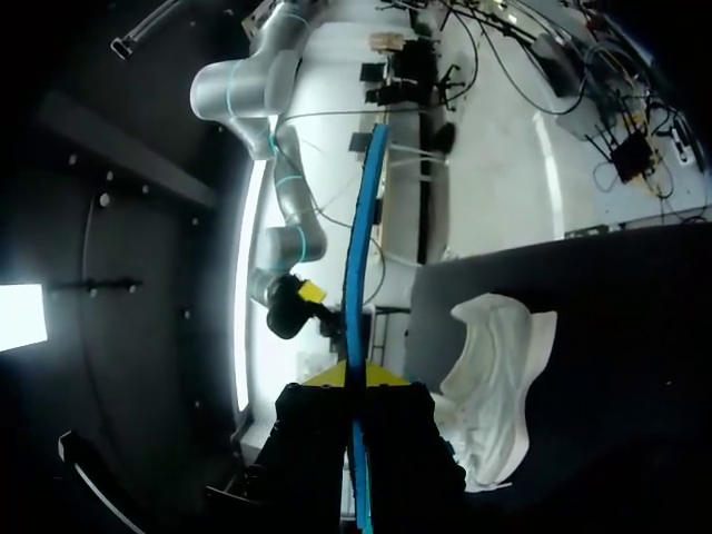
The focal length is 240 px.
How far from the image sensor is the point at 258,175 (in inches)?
112.40

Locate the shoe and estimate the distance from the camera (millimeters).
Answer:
(495, 379), 192 millimeters

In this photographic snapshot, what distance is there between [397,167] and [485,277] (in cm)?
320.5

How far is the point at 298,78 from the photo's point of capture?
3.22 metres

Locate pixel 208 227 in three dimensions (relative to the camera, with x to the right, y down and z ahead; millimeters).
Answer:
(-2173, -669, 2913)

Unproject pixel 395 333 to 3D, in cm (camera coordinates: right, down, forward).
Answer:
(54.0, 83.7, 317.2)

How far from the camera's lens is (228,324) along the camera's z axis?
2812 millimetres

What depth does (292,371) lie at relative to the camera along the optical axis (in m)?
3.17

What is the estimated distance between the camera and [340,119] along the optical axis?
3.16 metres

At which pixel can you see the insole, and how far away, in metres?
[362,256], 0.099 metres

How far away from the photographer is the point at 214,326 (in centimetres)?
303.7

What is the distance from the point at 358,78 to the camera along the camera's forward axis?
10.297ft

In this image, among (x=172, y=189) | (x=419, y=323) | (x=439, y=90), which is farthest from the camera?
(x=439, y=90)

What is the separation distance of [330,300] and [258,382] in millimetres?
1822

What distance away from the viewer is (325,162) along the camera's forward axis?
316.0 cm

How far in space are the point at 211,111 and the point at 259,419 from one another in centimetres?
430.4

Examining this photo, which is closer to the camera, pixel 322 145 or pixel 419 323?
pixel 419 323

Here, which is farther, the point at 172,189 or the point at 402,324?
the point at 402,324

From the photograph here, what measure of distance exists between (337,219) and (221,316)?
88.02 inches
